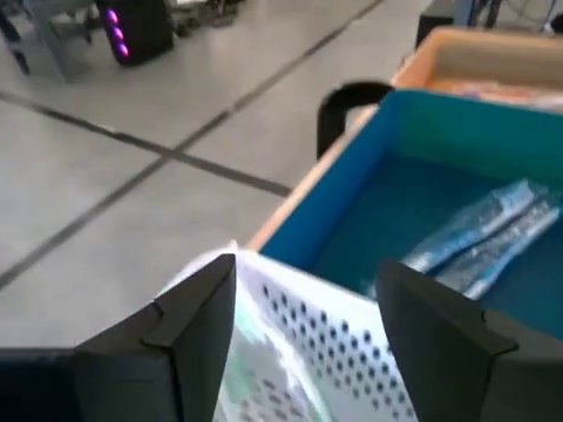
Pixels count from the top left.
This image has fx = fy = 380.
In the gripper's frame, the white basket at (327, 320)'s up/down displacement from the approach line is 2.0 in down.
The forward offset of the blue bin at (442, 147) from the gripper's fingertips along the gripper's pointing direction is 10.2 in.
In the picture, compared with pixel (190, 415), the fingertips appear higher.
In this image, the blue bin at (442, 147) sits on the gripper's right.
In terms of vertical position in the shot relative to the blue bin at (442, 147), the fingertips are further down.
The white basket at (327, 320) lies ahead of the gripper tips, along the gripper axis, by 2.1 in.
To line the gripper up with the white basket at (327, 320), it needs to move 0.5 in right.
